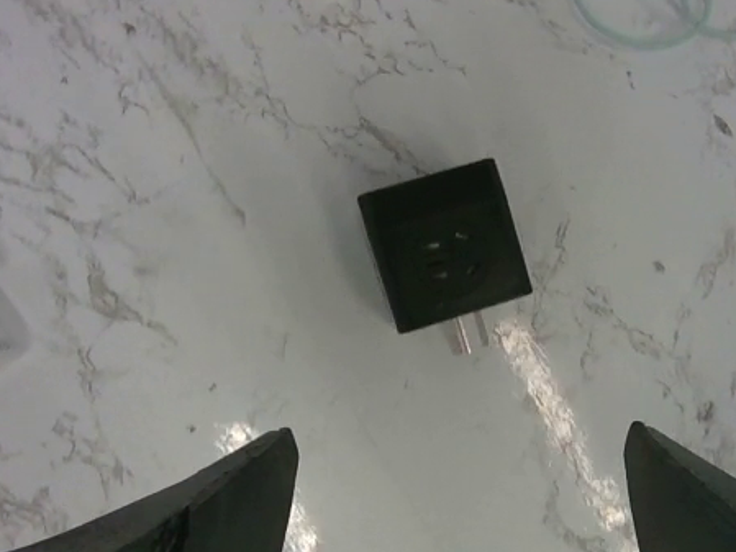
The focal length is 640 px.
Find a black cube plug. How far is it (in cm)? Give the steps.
Position in the image: (446, 248)
Opposite edges: (426, 177), (464, 313)
Apparent span = sqrt((464 - 426)^2 + (313 - 177)^2) = 141 px
Physical span: about 5.6 cm
Distance from the camera = focal length * physical span / apparent span = 640 * 5.6 / 141 = 25.4 cm
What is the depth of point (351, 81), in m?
0.30
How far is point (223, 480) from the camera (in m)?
0.11
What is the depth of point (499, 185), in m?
0.26
